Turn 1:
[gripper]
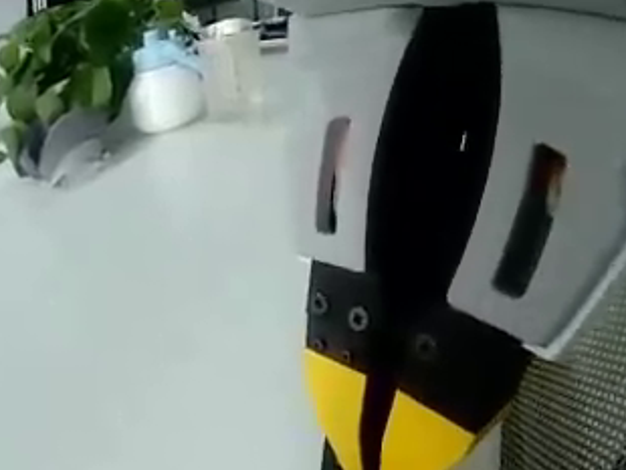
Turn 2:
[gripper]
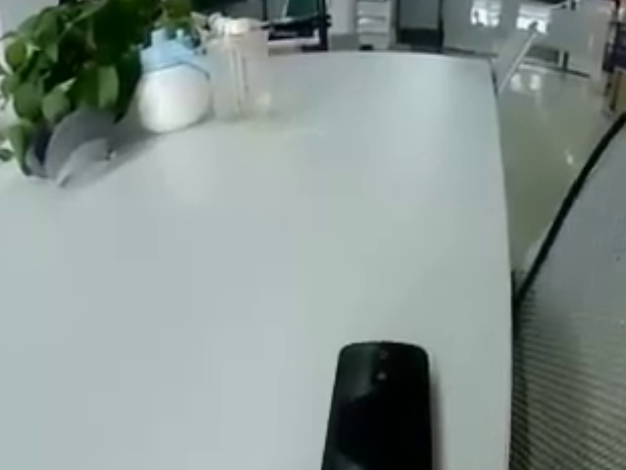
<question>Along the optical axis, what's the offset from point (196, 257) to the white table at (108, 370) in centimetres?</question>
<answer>My estimate is -8.2 cm.</answer>
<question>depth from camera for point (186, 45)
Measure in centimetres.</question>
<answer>Depth: 54.4 cm.</answer>
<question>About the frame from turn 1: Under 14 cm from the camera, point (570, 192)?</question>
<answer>yes</answer>
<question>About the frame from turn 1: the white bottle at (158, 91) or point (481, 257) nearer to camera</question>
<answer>Point (481, 257) is in front.</answer>
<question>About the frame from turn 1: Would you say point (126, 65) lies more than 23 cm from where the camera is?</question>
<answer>yes</answer>
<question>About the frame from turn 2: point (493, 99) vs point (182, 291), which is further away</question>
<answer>Looks like point (493, 99).</answer>
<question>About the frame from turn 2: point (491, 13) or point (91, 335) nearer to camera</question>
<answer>The closer one is point (91, 335).</answer>
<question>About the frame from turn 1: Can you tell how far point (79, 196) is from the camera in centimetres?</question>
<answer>The depth is 43.3 cm.</answer>
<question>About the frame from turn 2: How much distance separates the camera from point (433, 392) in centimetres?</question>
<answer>Looks like 16.4 cm.</answer>
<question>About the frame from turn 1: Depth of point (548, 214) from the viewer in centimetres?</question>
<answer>Roughly 7.4 cm.</answer>
